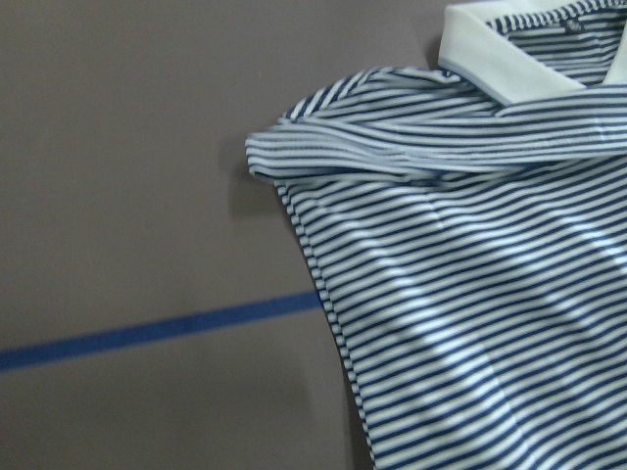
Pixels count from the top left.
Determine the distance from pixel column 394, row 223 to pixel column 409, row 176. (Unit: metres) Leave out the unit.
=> 0.029
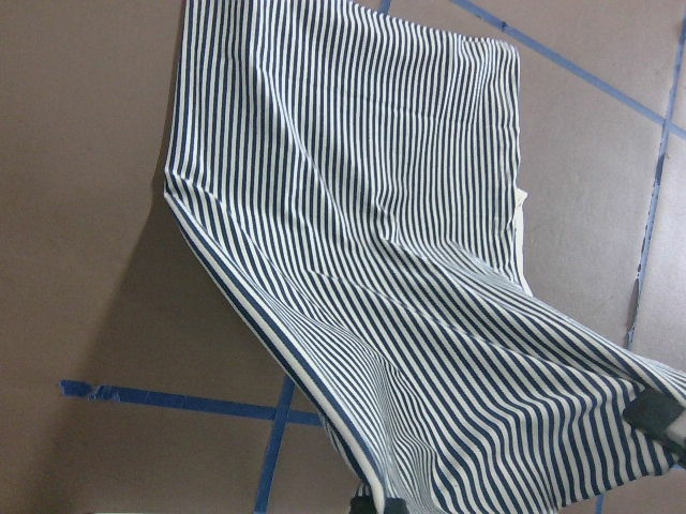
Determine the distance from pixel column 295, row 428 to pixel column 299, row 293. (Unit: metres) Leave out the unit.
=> 0.111
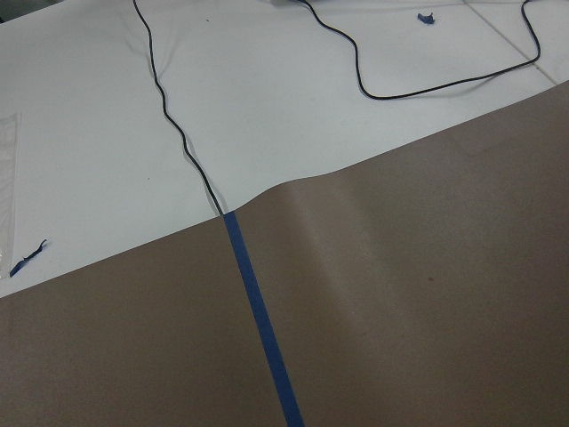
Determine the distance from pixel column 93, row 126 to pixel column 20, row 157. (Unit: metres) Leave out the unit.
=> 0.111
